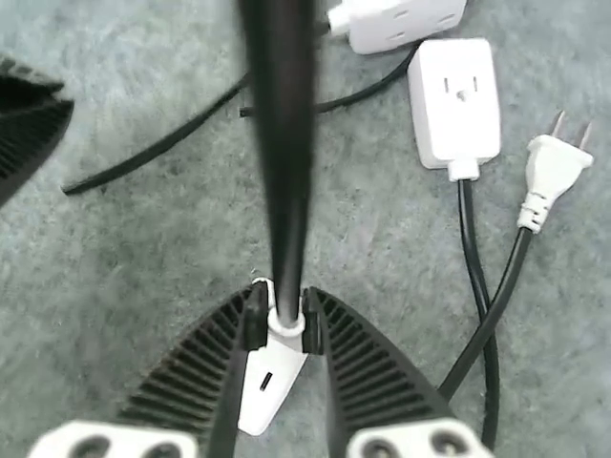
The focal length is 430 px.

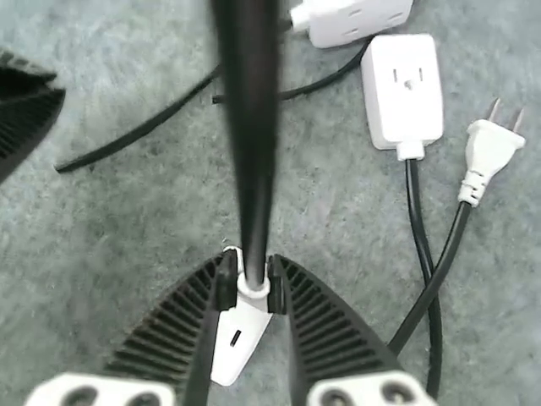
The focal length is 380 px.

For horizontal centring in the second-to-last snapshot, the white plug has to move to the left.
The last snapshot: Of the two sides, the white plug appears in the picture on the right.
